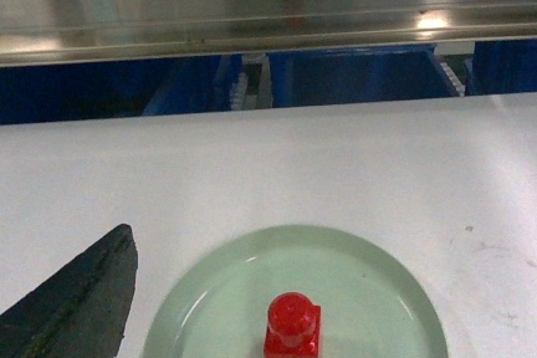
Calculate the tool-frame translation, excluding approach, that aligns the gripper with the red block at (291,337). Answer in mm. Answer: left by 13 mm, down by 163 mm
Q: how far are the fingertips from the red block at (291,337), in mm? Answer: 192 mm
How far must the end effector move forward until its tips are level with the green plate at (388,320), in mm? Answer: 143 mm
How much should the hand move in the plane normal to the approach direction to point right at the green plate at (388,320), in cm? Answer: right by 5.0 cm, down by 19.9 cm
